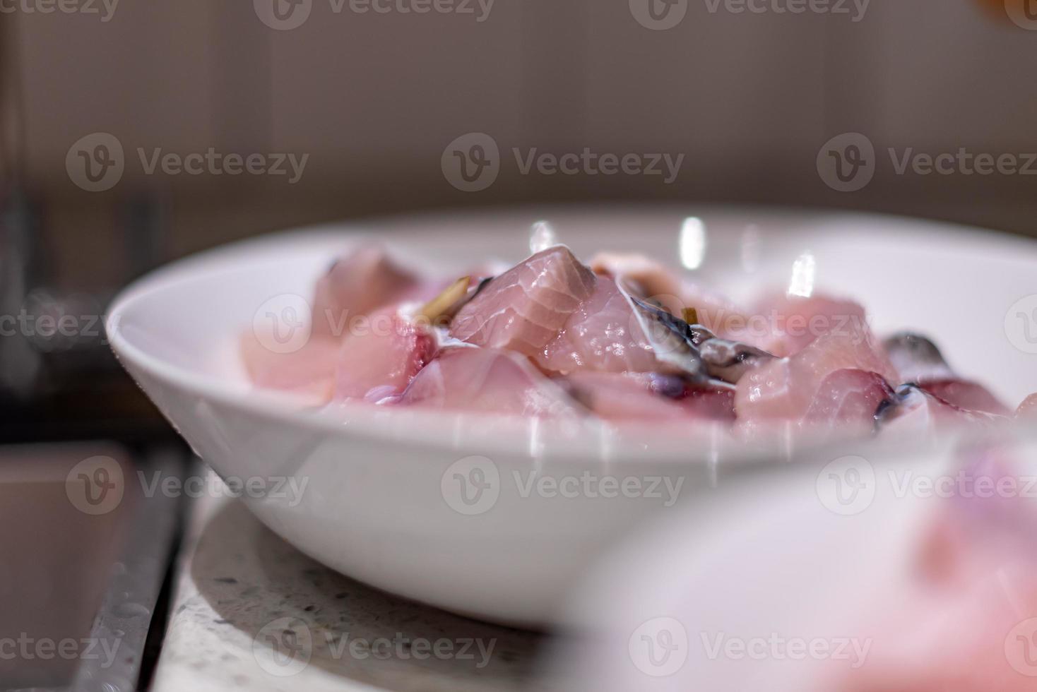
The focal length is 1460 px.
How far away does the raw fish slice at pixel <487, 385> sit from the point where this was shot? That's 36.4 centimetres.
